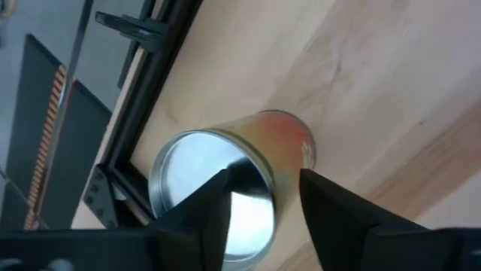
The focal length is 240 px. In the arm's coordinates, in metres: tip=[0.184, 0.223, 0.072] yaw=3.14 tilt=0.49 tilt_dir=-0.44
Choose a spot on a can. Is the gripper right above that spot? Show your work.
Can: at (250, 220)
Going straight down, the gripper lands at: (265, 180)
Gap right in the image ≈ -0.006 m
Gap up in the image ≈ -0.019 m
Image right, in the arm's axes = (cos(yaw), sin(yaw)) = (cos(3.14), sin(3.14)) = (-1.000, 0.002)
Image up, in the arm's axes = (-sin(yaw), cos(yaw)) = (-0.002, -1.000)
Move = gap right × image right + gap up × image up = -0.006 × (-1.000, 0.002) + (-0.019) × (-0.002, -1.000) = (0.006, 0.019) m
Goal = tip + move = (0.184, 0.223) + (0.006, 0.019) = (0.190, 0.242) m
Length of the move = √(0.006² + 0.019²) = 0.01992 m
Lined up (within 0.02 m)? 0.01992 < 0.02, so yes
